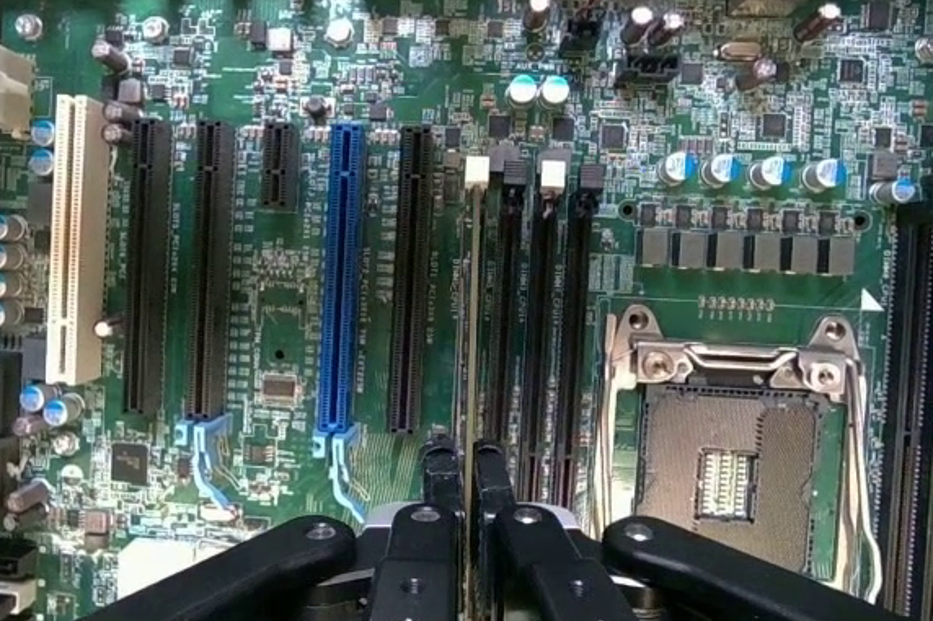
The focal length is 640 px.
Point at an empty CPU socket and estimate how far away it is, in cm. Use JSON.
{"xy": [731, 455], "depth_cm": 18.6}
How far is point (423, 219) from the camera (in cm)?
18.9
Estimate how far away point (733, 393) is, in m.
0.185
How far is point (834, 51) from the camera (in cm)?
18.4
